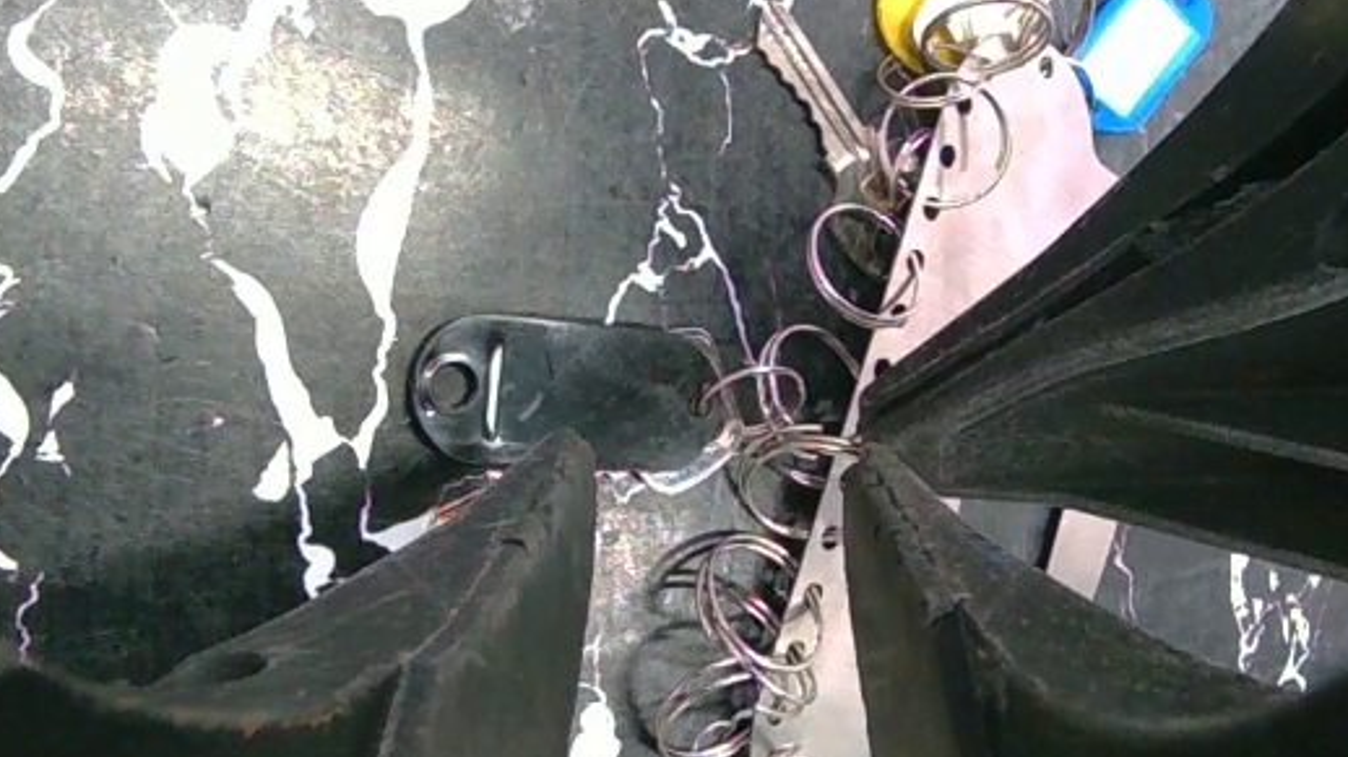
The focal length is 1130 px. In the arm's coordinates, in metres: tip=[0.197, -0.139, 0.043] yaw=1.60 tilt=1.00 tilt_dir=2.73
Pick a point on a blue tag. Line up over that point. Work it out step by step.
Blue tag: pixel (1154, 16)
Spot straight below the gripper: (608, 440)
Gap right in the picture ~ 0.125 m
Gap up in the picture ~ 0.082 m
Picture right, in the arm's axes = (cos(yaw), sin(yaw)) = (cos(1.60), sin(1.60)) = (-0.029, 1.000)
Picture up, in the arm's axes = (-sin(yaw), cos(yaw)) = (-1.000, -0.029)
Move = gap right * picture right + gap up * picture up = 0.125 * (-0.029, 1.000) + 0.082 * (-1.000, -0.029) = (-0.086, 0.123) m
Target = tip + move = (0.197, -0.139) + (-0.086, 0.123) = (0.111, -0.016) m
Length of the move = sqrt((-0.086)**2 + 0.123**2) = 0.150 m
Already lined up (within 0.02 m)? 0.150 >= 0.02, so no
